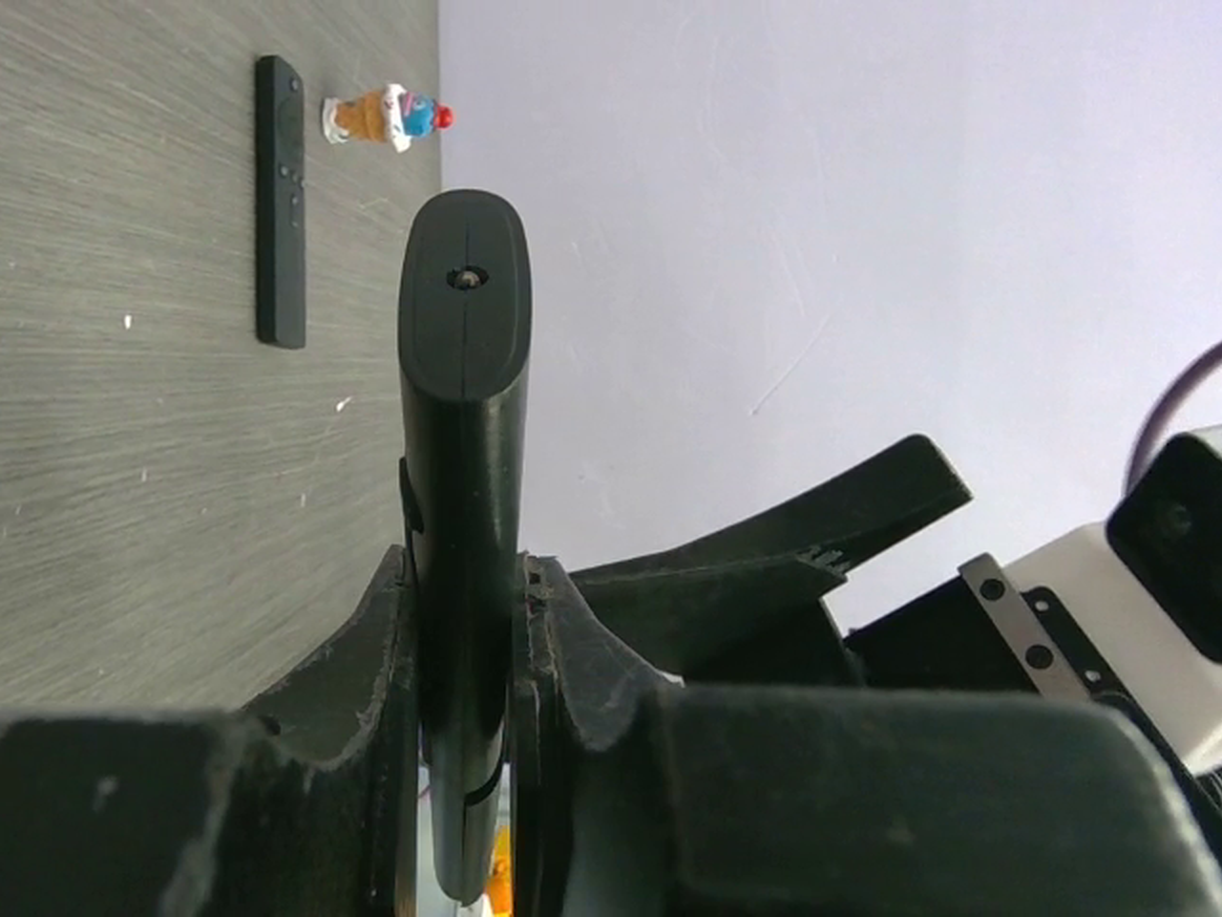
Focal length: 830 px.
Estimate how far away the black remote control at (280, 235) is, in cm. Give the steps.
Actual size ≈ 15.2 cm
Edge pixels: (280, 60), (280, 346)
Size in the image = 346 - 60 = 286 px
Distance from the camera = focal length * actual size / size in the image = 830 * 15.2 / 286 = 44.1 cm
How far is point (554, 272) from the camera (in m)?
0.834
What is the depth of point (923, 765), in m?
0.033
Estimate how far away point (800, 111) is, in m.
0.782
